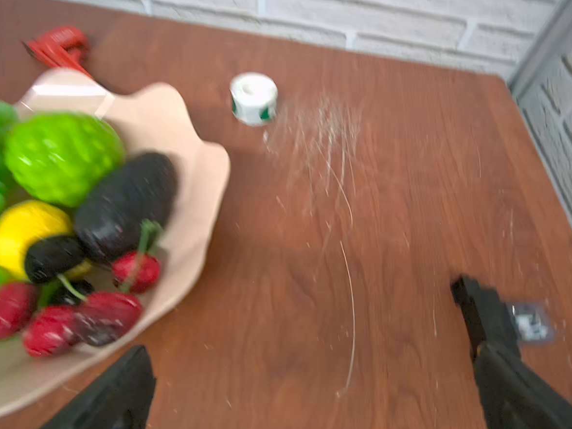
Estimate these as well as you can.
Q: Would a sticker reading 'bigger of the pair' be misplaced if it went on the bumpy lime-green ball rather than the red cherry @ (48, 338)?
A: No
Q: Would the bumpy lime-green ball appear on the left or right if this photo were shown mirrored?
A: Right
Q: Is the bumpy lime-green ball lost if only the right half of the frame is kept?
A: Yes
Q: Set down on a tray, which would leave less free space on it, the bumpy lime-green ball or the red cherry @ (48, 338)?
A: The bumpy lime-green ball
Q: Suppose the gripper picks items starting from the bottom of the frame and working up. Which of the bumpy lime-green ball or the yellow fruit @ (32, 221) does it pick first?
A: The yellow fruit
